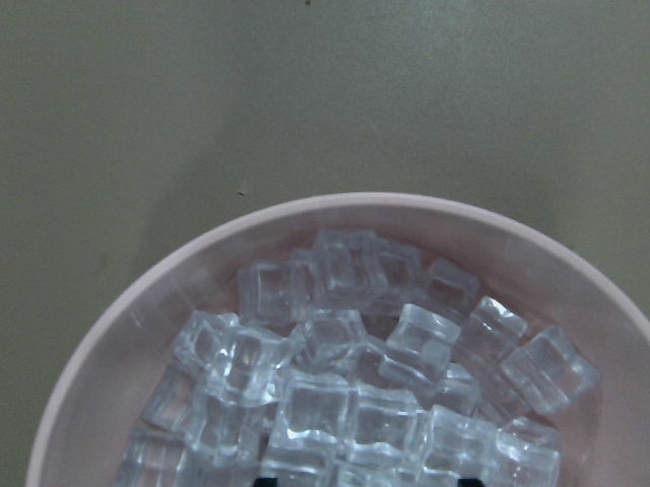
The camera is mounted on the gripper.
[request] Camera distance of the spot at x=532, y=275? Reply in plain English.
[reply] 15.1 centimetres.
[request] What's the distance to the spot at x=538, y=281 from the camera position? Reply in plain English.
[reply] 15.2 centimetres.
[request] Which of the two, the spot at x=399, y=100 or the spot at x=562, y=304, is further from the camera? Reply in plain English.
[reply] The spot at x=399, y=100 is the farther one.
